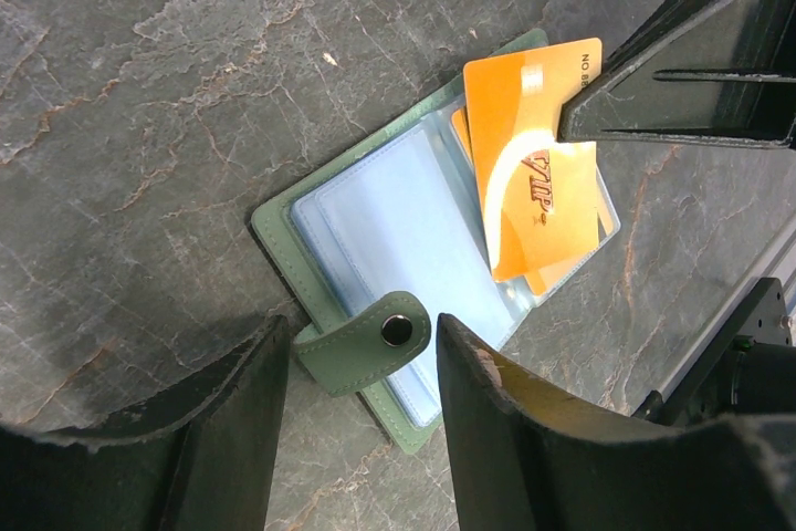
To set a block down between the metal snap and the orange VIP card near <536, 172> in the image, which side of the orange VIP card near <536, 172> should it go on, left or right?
left
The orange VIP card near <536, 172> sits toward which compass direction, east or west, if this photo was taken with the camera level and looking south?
west
